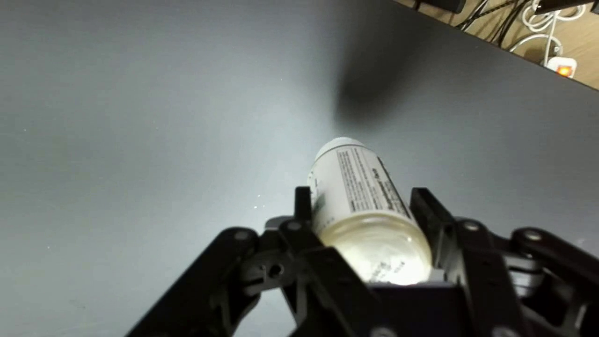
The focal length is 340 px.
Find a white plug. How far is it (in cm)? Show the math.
Pixel: (558, 63)
Opposite edges: (550, 58), (575, 70)
Apparent size = √((575 - 550)² + (70 - 58)²) = 28 px
Actual size ≈ 9.1 cm
Distance from the camera = focal length × actual size / apparent size = 340 × 9.1 / 28 = 110.5 cm
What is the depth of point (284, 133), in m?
0.315
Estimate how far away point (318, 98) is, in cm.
30.2
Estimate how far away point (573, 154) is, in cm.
29.8
